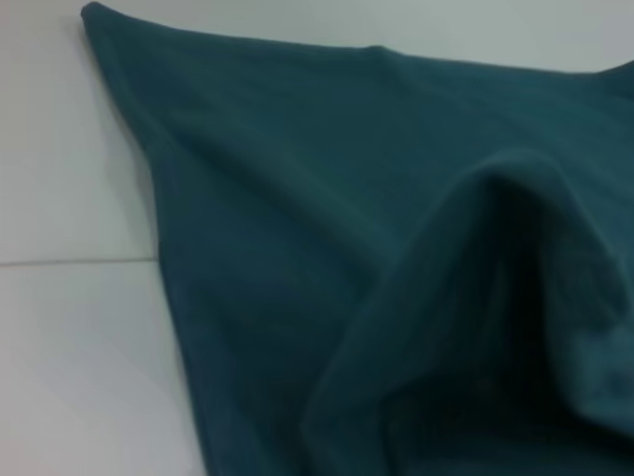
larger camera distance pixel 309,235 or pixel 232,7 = pixel 232,7
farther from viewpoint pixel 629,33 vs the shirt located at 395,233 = pixel 629,33
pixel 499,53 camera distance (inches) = 23.6
